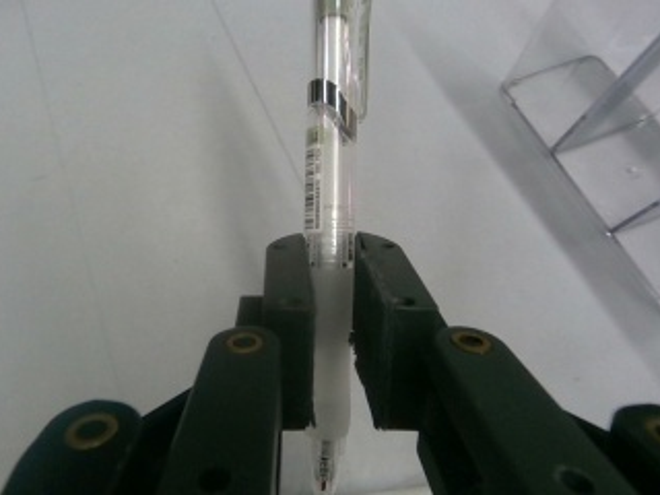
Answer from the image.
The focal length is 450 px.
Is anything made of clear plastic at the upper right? Yes, there is a clear plastic container with dividers at the upper right.
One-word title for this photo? Grasp
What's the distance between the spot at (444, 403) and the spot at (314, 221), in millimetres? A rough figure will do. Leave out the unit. 39
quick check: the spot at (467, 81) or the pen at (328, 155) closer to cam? pen at (328, 155)
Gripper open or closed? Closed around a pen
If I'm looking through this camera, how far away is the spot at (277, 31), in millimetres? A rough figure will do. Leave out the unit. 221
